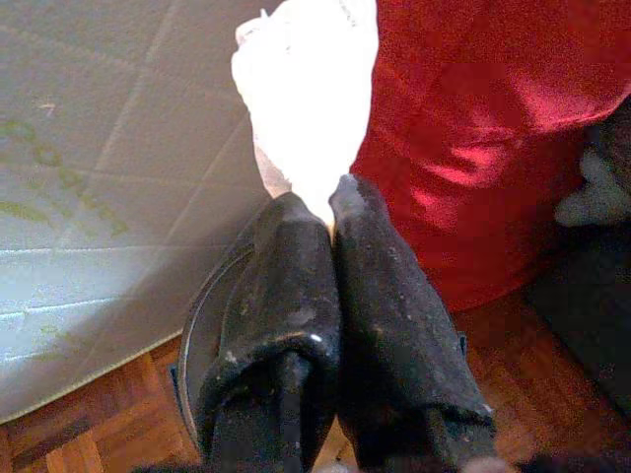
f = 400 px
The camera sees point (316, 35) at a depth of 101 millimeters.
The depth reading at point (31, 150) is 287 millimeters.
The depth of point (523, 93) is 243 millimeters.
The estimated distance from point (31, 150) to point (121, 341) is 412 millimeters.
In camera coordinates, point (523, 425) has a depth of 633 millimeters.
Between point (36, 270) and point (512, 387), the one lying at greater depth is point (512, 387).
